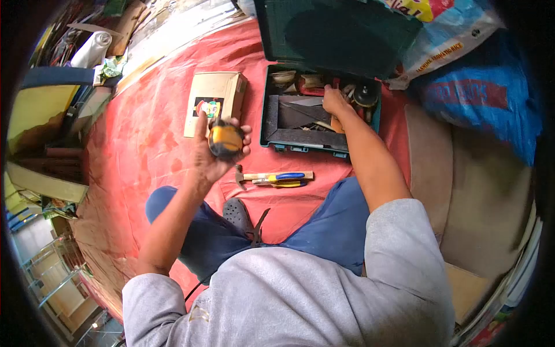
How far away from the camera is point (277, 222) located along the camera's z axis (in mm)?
736

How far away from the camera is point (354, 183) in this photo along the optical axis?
1.273 feet

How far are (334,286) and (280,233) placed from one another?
21.58 inches

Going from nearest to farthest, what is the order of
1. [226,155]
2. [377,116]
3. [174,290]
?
[174,290], [226,155], [377,116]

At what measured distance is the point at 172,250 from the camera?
305mm

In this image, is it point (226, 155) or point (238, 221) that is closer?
point (226, 155)

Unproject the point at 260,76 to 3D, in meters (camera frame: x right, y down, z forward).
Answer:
(-0.063, -0.384, 0.611)

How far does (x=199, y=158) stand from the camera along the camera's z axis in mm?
322

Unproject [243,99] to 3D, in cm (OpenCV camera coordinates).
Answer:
(-12.7, -29.5, 63.2)

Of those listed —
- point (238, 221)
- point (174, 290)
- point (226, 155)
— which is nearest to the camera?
point (174, 290)

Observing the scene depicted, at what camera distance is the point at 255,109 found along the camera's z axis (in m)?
0.64

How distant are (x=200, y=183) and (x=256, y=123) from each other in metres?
0.39

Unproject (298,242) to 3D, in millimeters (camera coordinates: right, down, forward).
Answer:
(57, 173, 441)

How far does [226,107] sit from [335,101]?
369mm

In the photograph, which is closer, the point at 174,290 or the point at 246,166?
the point at 174,290

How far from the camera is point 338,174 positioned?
2.113 feet

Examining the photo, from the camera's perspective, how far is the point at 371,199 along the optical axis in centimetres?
26.8

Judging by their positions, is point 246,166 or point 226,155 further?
point 246,166

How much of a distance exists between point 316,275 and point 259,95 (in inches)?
24.14

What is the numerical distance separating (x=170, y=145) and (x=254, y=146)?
419mm

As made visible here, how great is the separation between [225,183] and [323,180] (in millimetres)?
390

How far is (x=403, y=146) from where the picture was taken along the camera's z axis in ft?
1.91

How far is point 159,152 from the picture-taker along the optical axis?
73.3cm
